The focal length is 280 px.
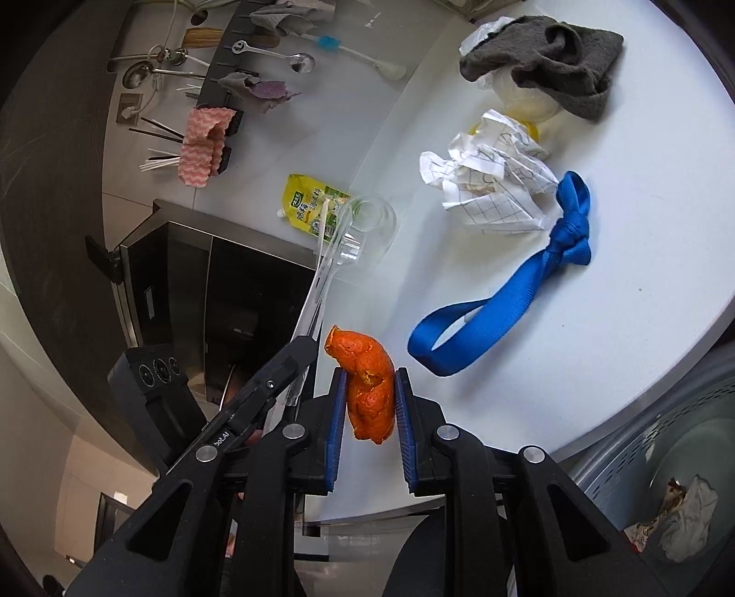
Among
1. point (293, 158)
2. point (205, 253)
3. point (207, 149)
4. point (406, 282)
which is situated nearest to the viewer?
point (406, 282)

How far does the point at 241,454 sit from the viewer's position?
0.07 m

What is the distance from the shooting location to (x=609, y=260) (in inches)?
3.08

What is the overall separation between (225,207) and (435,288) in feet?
2.03

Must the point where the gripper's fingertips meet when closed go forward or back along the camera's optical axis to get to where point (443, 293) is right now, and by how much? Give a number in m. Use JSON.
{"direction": "forward", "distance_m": 0.059}

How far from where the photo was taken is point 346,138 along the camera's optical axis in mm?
507

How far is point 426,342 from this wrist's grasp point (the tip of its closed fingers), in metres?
0.03

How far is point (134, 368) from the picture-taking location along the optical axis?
0.462ft

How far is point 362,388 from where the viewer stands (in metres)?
0.11

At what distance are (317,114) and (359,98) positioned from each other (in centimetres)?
9.1

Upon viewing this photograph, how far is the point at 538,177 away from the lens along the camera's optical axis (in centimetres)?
10.2

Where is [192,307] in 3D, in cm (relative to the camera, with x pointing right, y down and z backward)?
(-52.2, -1.6, -71.5)

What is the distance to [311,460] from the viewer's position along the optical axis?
69 mm

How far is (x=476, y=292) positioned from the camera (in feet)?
0.51

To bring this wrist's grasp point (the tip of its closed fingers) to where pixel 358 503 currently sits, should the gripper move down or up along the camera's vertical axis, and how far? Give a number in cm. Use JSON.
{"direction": "down", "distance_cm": 11.9}

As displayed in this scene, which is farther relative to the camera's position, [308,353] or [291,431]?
[308,353]

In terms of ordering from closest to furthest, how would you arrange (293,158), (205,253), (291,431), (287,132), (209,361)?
(291,431) < (287,132) < (293,158) < (205,253) < (209,361)

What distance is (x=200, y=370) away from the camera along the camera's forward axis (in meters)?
0.94

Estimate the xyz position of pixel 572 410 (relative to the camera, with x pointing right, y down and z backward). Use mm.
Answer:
(74, 35, -79)

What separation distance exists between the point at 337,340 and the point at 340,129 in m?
0.54

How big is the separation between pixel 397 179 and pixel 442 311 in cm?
32.7

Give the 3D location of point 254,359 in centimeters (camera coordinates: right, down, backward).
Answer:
(-38.5, 15.6, -88.6)

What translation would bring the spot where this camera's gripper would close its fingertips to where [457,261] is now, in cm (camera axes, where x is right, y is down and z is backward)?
(5.9, -7.1, -5.4)

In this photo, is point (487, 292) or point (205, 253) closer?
point (487, 292)

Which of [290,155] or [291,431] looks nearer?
[291,431]

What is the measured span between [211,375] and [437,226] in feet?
3.44

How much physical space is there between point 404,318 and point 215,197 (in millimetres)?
606
